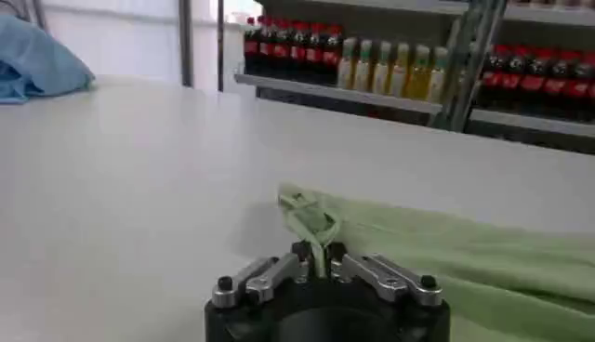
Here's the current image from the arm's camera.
Distance of pixel 262,60 from the lens? Round it. Answer: Somewhere near 134 cm.
Tell me which of pixel 278,38 and pixel 536,253 sits nearer to the lens. Answer: It's pixel 536,253.
Please give distance of pixel 262,60 from pixel 278,38. Round it. Answer: It's about 12 cm.
need distance pixel 85,73 to pixel 500,72
Round it. Answer: Around 131 cm, point to point.
